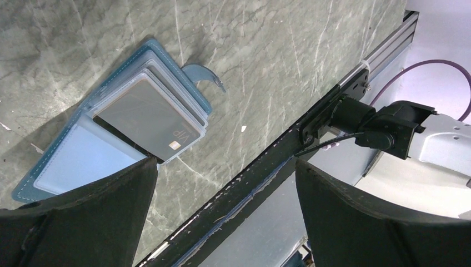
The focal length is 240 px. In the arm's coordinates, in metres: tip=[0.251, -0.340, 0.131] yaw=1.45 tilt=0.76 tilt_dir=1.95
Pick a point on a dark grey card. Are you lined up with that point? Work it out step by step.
Dark grey card: at (141, 113)
Spot straight below the gripper: (161, 111)
Gap right in the image ≈ -0.015 m
Gap up in the image ≈ 0.001 m
Image right, in the arm's axes = (cos(yaw), sin(yaw)) = (cos(1.45), sin(1.45)) = (0.121, 0.993)
Image up, in the arm's axes = (-sin(yaw), cos(yaw)) = (-0.993, 0.121)
Move = gap right × image right + gap up × image up = -0.015 × (0.121, 0.993) + 0.001 × (-0.993, 0.121) = (-0.003, -0.015) m
Goal = tip + move = (0.251, -0.340) + (-0.003, -0.015) = (0.248, -0.355) m
Length of the move = √((-0.003)² + (-0.015)²) = 0.015 m
Lined up (within 0.02 m)? 0.015 < 0.02, so yes
